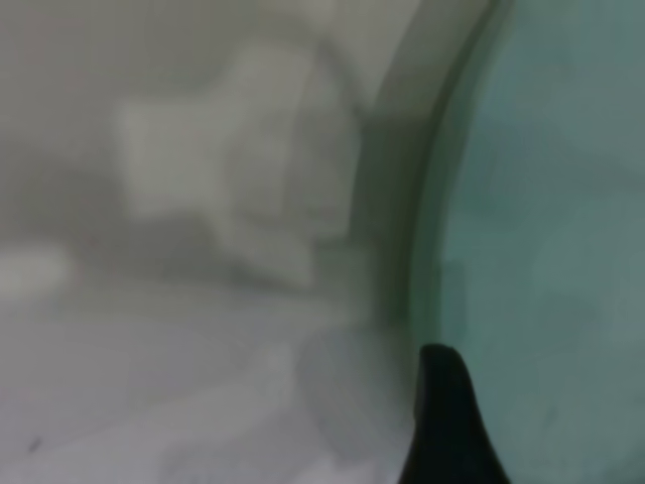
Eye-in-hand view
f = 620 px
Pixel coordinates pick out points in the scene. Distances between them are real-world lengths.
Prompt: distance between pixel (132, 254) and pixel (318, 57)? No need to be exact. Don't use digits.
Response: Six centimetres.

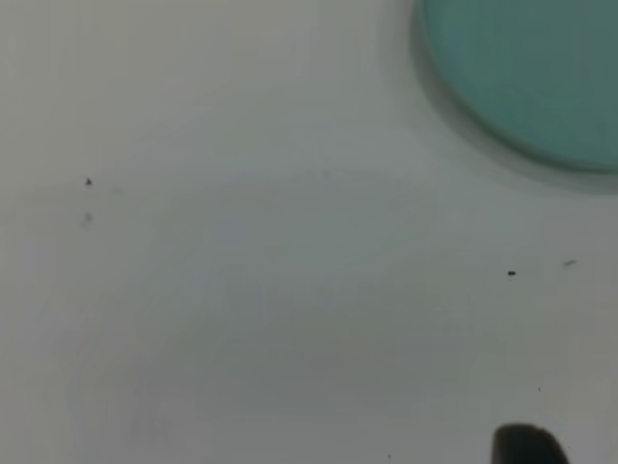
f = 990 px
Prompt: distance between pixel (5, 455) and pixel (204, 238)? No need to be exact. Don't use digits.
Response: Thirteen centimetres.

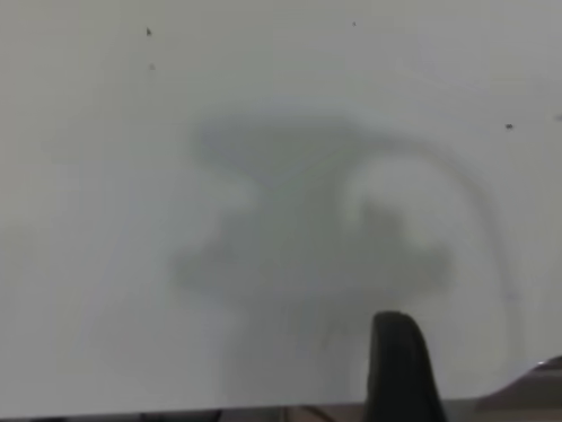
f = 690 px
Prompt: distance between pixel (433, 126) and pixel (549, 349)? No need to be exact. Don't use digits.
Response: Fifteen centimetres.

